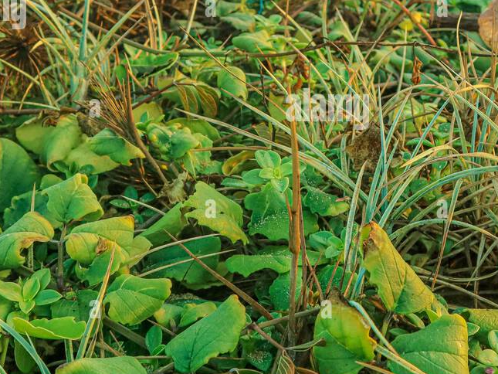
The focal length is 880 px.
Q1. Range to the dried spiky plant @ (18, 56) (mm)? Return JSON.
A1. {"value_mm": 1057}

